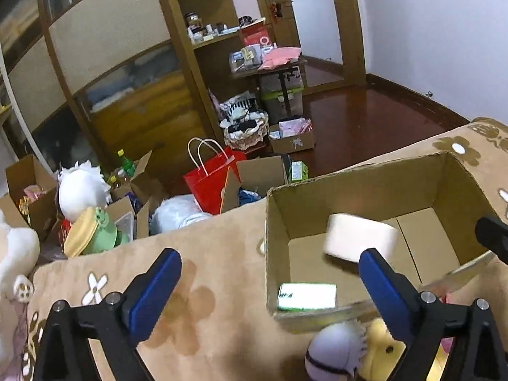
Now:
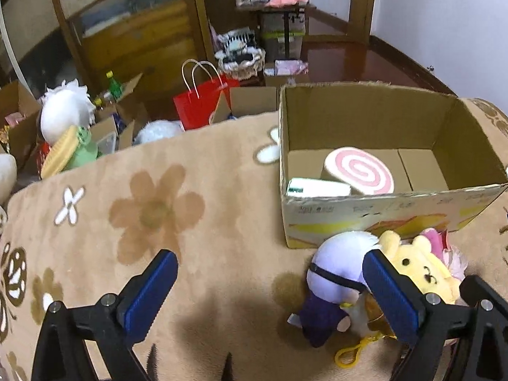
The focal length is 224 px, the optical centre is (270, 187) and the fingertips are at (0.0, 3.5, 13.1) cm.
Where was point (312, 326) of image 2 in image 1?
out of view
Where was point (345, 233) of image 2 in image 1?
[336, 325]
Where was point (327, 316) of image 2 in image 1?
out of view
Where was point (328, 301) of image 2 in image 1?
out of view
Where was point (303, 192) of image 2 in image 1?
[292, 298]
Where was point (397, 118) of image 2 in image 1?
[388, 192]
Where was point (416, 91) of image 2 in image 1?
[403, 161]
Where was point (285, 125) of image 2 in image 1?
[274, 232]
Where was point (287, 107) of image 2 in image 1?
[278, 208]
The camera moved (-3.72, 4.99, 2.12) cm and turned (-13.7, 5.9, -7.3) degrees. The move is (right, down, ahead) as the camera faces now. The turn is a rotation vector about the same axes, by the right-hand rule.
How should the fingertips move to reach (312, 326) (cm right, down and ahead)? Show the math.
In image 1: out of view, so can't triangulate
Depth by eye ≈ 15.7 cm
Right of the camera ≈ 3.5 cm
Down from the camera ≈ 11.5 cm
Offset = (right, down, depth) − fingertips = (3.5, 11.5, 15.7) − (0.0, 3.5, 13.1) = (3.5, 8.0, 2.6) cm
Would the fingertips close on that exact spot? no
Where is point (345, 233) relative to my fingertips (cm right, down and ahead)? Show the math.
In image 1: (336, 325)
Lens distortion: too large to triangulate
Depth by eye ≈ 18.1 cm
Right of the camera ≈ 6.4 cm
Down from the camera ≈ 3.9 cm
Offset = (right, down, depth) − fingertips = (6.4, 3.9, 18.1) − (0.0, 3.5, 13.1) = (6.4, 0.4, 5.0) cm
Would the fingertips close on that exact spot? no
